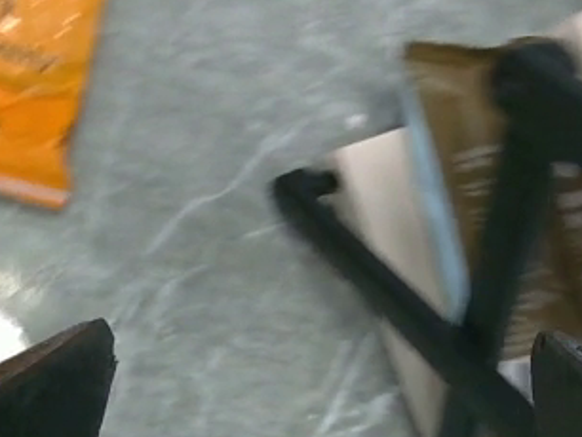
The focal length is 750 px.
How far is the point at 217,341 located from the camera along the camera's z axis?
0.42 metres

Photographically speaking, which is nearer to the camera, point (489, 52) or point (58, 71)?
point (58, 71)

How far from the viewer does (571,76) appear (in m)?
0.25

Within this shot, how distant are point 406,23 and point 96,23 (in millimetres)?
216

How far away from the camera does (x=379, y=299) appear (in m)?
0.39

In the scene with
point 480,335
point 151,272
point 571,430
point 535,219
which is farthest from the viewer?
point 151,272

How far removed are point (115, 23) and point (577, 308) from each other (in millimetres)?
331

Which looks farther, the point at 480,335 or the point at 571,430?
the point at 480,335

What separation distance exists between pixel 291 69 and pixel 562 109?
25.4 centimetres

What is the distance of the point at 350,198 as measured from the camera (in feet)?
1.45

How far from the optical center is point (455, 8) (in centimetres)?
53.9

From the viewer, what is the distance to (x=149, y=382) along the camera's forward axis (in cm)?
40.6

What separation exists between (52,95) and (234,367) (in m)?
0.18

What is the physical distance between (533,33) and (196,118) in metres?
0.28

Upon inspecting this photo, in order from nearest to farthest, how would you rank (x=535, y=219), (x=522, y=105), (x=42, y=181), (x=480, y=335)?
(x=522, y=105)
(x=535, y=219)
(x=480, y=335)
(x=42, y=181)

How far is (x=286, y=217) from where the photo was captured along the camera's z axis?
17.50 inches

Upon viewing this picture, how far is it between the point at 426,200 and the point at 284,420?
15.7 cm

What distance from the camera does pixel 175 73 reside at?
0.44 metres

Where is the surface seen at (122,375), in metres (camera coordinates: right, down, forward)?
(-0.089, 0.084, 0.401)

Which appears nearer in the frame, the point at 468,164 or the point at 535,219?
the point at 535,219

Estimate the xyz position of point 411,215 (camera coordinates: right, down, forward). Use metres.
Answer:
(0.074, -0.002, 0.453)

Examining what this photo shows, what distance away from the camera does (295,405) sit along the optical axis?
436mm

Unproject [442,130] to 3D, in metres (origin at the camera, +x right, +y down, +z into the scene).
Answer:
(0.090, -0.052, 0.439)
